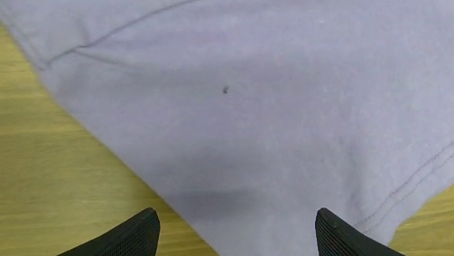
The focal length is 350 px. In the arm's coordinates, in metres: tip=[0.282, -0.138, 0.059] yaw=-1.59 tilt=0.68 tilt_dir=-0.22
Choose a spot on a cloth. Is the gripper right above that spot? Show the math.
Cloth: pixel (272, 86)
Going straight down, the gripper lands at: (224, 189)
Offset right in the picture: about 0.025 m
Offset up in the picture: about 0.054 m
Picture right, in the arm's axes = (cos(yaw), sin(yaw)) = (cos(-1.59), sin(-1.59)) = (-0.019, -1.000)
Picture up, in the arm's axes = (-sin(yaw), cos(yaw)) = (1.000, -0.019)
Move = offset right * picture right + offset up * picture up = 0.025 * (-0.019, -1.000) + 0.054 * (1.000, -0.019) = (0.054, -0.026) m
Goal = tip + move = (0.282, -0.138) + (0.054, -0.026) = (0.336, -0.164) m
Length of the move = sqrt(0.054^2 + (-0.026)^2) = 0.060 m
Lined up (within 0.02 m)? 0.060 >= 0.02, so no
